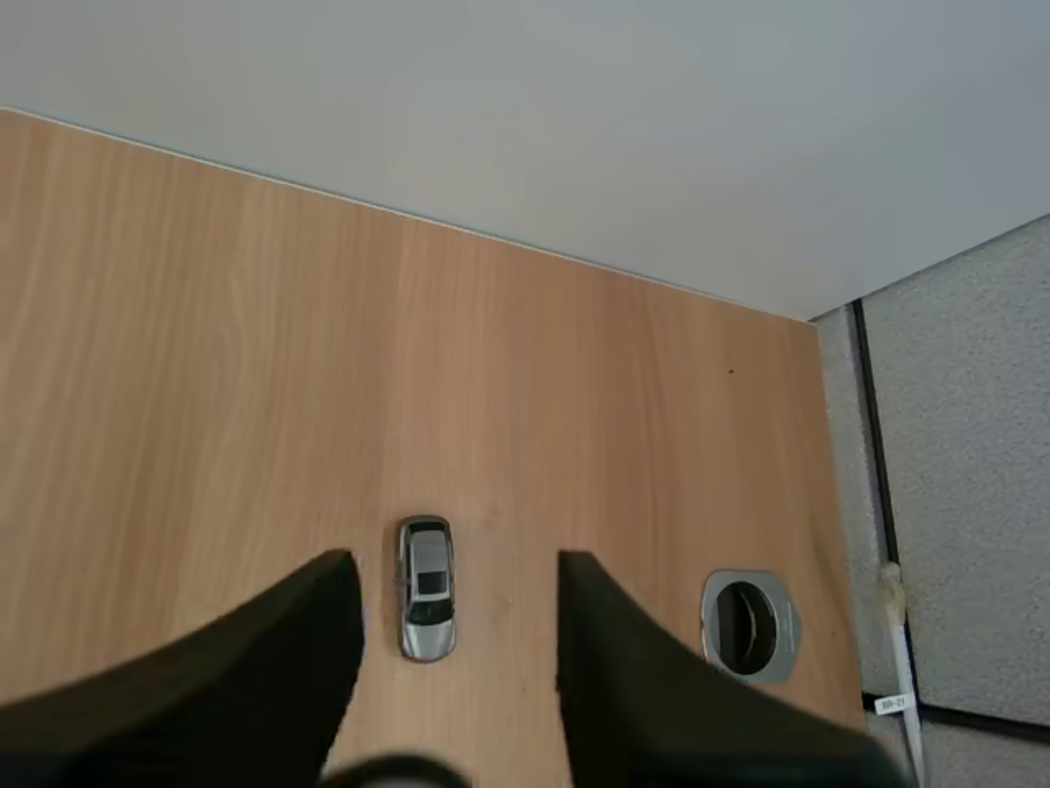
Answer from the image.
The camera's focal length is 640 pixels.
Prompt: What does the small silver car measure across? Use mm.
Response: approximately 23 mm

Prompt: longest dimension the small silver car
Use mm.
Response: approximately 67 mm

